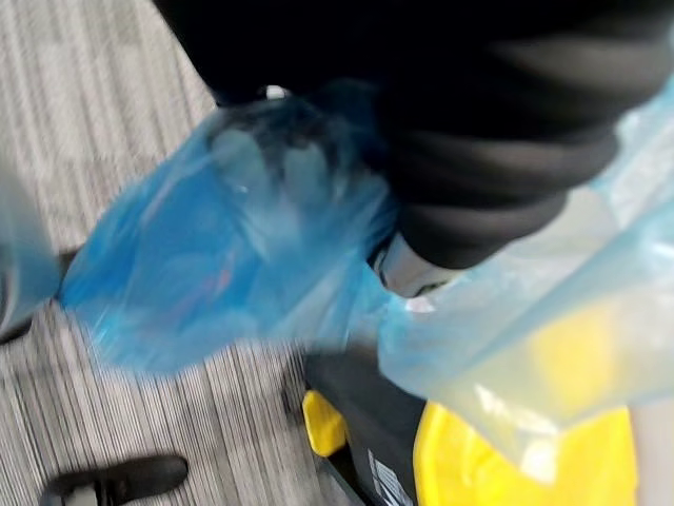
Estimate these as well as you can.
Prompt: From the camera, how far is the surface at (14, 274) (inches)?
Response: 7 inches

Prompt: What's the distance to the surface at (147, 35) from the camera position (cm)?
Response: 54 centimeters

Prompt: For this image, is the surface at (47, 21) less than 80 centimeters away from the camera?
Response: yes

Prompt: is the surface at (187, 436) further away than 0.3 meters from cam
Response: yes

